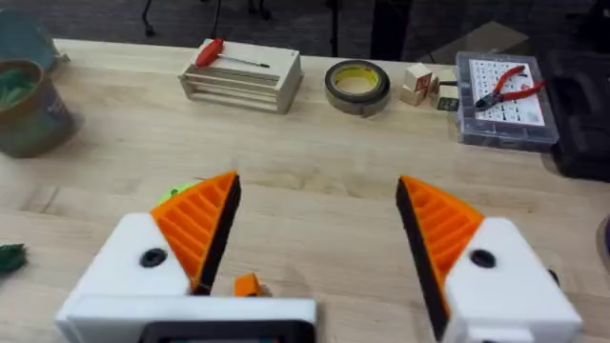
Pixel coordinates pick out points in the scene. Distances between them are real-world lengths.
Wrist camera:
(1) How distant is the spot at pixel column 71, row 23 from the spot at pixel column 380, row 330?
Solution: 307.2 centimetres
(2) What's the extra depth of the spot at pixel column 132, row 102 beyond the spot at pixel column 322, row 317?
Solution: 23.6 centimetres
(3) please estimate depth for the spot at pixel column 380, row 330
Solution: 38.4 centimetres
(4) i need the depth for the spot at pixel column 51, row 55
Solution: 69.6 centimetres
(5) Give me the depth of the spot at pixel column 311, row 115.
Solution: 58.8 centimetres
